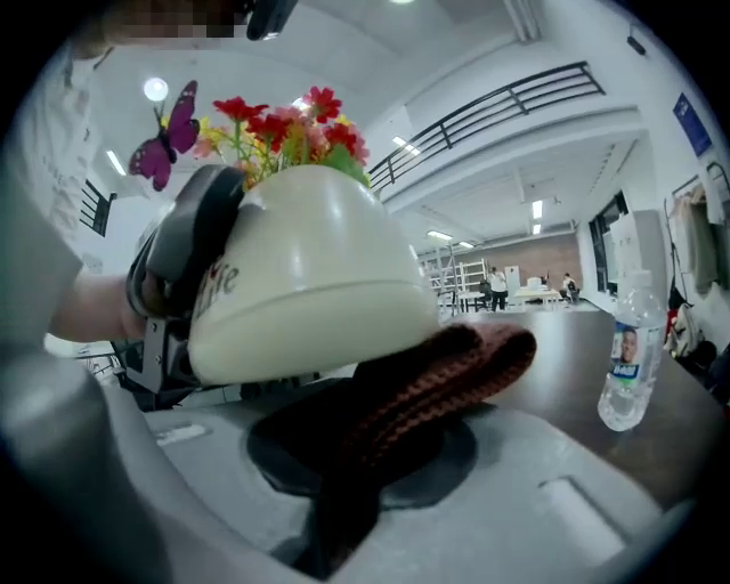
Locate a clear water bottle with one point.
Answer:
[626, 355]

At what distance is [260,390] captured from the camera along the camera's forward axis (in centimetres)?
119.3

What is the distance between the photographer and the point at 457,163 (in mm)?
1897

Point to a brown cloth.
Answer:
(451, 378)

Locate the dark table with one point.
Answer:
[559,343]

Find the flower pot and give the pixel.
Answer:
(309, 275)

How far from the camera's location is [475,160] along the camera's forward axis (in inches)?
67.56

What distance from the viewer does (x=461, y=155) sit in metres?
1.766

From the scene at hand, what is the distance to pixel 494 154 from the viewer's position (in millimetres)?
1510
